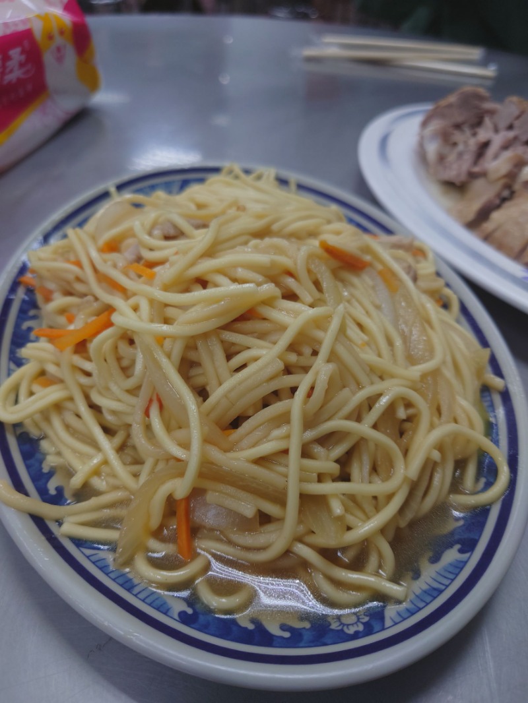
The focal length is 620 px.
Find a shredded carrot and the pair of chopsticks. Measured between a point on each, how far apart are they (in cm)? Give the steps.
Shredded carrot: at (183, 528), depth ≈ 26.4 cm
Pair of chopsticks: at (404, 54), depth ≈ 60.6 cm
Gap across the image ≈ 40.2 cm
Depth gap = 60.6 − 26.4 = 34.2 cm
Straight-line distance = √(gap across the image² + depth gap²) = √(40.2² + 34.2²) = 52.8 cm
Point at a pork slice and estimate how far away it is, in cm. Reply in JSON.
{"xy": [456, 134], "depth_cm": 44.9}
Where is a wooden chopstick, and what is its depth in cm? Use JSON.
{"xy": [404, 61], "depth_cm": 60.8}
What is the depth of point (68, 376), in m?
0.29
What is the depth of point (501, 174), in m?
0.41
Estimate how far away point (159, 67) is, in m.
0.57
